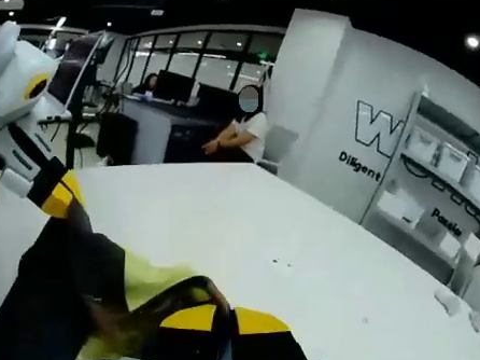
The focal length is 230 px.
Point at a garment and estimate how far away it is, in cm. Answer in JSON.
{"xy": [257, 125], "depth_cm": 193.0}
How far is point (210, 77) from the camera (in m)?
3.671
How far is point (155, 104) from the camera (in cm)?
237.4
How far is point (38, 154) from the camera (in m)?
0.166
